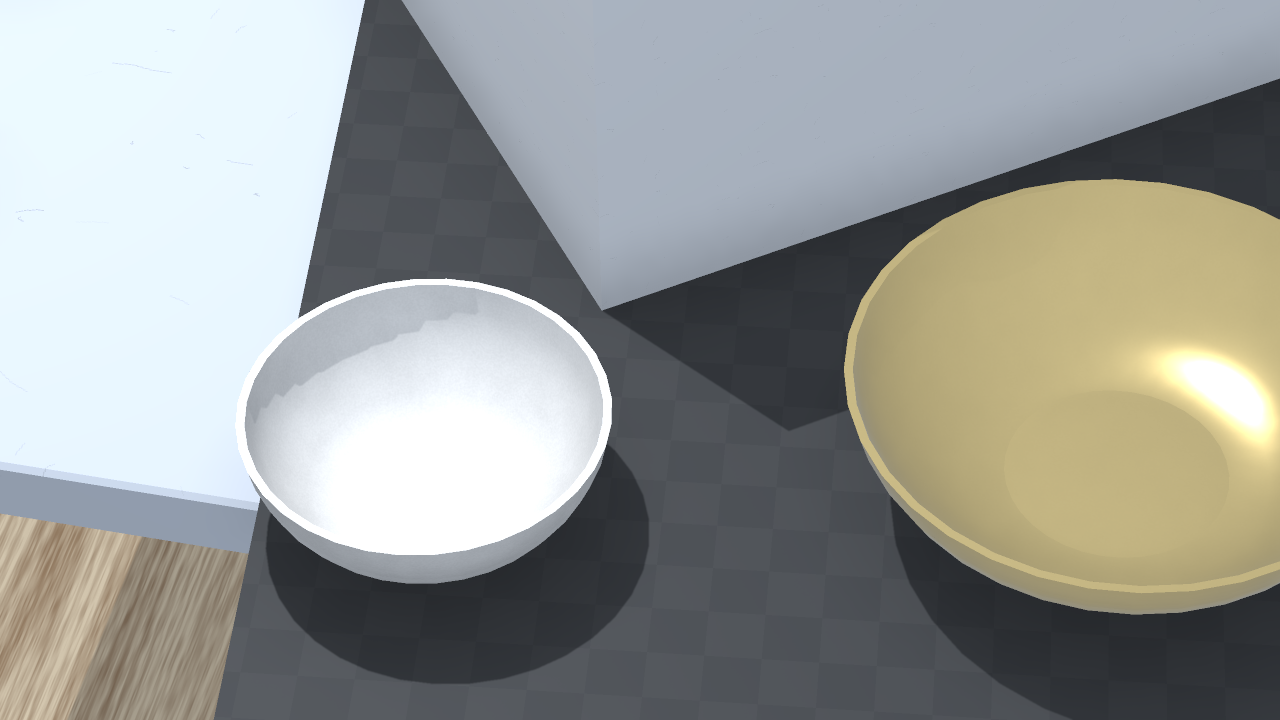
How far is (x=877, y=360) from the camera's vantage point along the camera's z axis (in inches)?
51.22

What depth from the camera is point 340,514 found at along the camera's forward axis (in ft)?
4.259

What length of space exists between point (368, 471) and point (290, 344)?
52mm

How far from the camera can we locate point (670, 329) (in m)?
1.363

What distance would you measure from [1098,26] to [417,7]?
26.8 centimetres

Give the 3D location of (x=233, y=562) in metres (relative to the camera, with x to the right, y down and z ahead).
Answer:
(-0.238, 0.118, 2.223)

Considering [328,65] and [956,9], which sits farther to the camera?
[328,65]

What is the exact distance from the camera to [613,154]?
4.322 feet

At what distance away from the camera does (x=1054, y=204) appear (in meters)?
1.337

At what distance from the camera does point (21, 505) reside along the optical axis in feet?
4.390

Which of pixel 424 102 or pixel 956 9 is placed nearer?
pixel 956 9

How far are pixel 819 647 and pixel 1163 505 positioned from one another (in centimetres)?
13.2

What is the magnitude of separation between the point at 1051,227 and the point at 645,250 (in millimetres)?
145

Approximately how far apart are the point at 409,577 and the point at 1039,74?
31.6cm

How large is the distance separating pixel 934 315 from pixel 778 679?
0.153 m

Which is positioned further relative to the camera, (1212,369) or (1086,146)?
(1086,146)

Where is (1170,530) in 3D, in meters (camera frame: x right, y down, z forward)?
(0.180, 0.058, 1.289)

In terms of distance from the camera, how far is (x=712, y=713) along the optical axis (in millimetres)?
1243

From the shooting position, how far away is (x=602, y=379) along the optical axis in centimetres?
128.3

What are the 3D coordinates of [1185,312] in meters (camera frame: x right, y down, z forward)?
(0.193, -0.017, 1.341)

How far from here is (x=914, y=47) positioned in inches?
53.07
